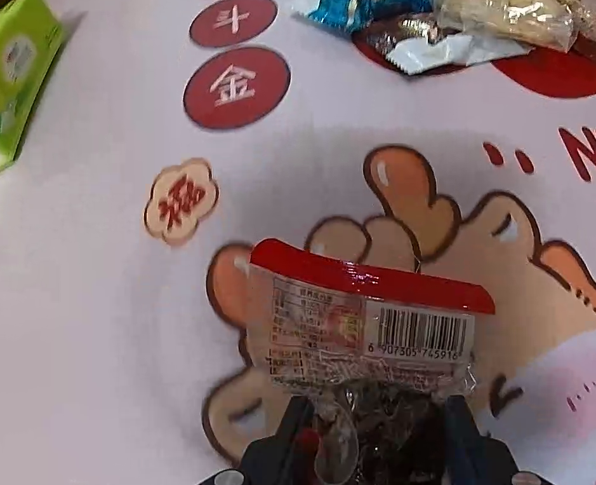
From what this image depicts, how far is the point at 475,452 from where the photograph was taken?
0.071m

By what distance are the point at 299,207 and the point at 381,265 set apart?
0.126ft

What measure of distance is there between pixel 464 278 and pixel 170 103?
16.1 cm

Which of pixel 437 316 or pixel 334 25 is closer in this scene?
pixel 437 316

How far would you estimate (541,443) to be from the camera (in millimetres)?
101

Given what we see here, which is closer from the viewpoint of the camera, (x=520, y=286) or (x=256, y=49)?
(x=520, y=286)

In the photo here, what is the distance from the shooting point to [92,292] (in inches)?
5.88

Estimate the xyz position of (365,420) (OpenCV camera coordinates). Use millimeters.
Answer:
(16, 43, 87)

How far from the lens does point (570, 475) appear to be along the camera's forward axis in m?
0.093

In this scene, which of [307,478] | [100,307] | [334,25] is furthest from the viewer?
[334,25]

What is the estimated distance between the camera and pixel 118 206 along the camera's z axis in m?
0.164

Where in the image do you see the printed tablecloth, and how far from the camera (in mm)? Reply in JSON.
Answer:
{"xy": [76, 273], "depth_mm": 154}

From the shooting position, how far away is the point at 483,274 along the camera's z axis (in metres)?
0.129

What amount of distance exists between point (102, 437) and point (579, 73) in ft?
0.963

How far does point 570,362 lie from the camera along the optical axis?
110 mm

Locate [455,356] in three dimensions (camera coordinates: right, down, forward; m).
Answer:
(0.046, 0.033, 0.105)

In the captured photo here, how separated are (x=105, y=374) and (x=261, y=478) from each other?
0.092 meters

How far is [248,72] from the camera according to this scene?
18.5 centimetres
